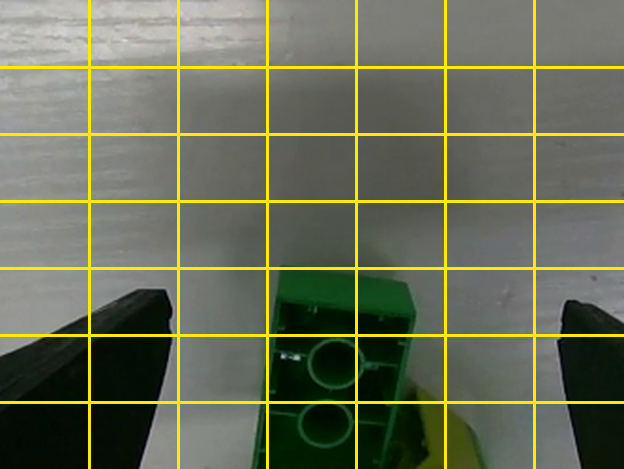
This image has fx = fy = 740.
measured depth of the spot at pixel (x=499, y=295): 18.6 cm
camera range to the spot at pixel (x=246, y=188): 17.8 cm
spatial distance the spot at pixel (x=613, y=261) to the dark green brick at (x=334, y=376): 7.8 cm
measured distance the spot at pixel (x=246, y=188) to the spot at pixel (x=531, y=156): 6.9 cm
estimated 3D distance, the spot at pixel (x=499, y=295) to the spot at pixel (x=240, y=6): 9.4 cm
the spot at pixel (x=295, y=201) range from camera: 17.9 cm
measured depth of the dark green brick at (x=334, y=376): 17.1 cm
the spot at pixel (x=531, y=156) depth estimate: 17.5 cm
